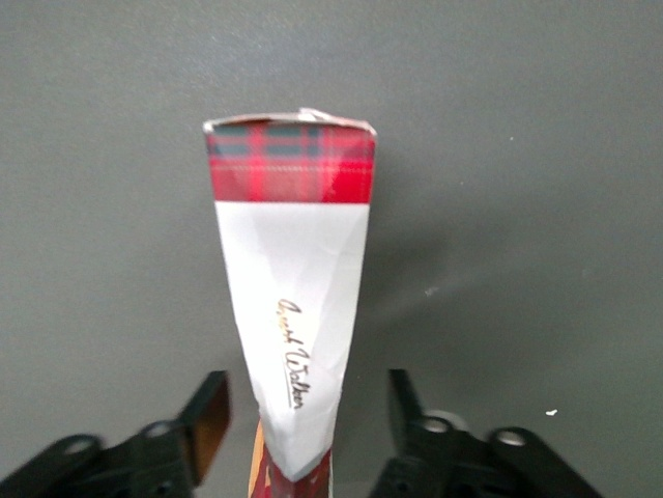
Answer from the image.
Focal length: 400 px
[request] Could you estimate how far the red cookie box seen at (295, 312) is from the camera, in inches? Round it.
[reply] 4
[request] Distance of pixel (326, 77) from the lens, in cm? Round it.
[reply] 18
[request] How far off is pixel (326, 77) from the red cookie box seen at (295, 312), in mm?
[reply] 131
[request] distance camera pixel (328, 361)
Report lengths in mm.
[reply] 100
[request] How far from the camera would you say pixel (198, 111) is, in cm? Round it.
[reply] 19
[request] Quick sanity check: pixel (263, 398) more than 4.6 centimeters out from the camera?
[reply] yes
